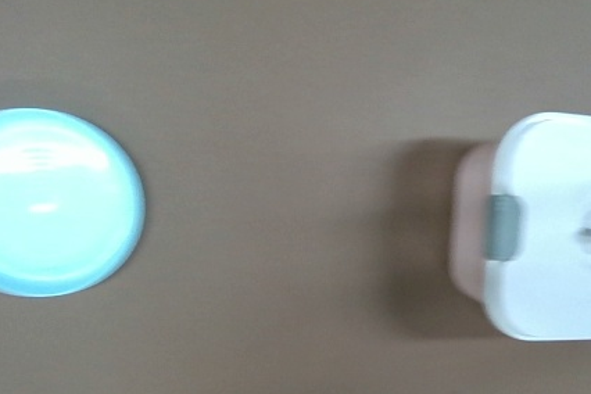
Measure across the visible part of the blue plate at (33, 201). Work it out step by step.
True size ≈ 18.6 cm
Edges: (35, 108), (35, 296)
Size in the image = 296 - 108 = 188 px
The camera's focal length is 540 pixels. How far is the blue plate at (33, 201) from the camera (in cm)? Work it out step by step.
Distance from the camera = focal length * true size / size in the image = 540 * 18.6 / 188 = 53.4 cm
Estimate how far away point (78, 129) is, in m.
0.54
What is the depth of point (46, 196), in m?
0.54
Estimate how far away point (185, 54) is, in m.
0.57
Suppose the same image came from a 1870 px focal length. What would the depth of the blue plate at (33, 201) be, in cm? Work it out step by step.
Distance from the camera = focal length * true size / size in the image = 1870 * 18.6 / 188 = 185.0 cm
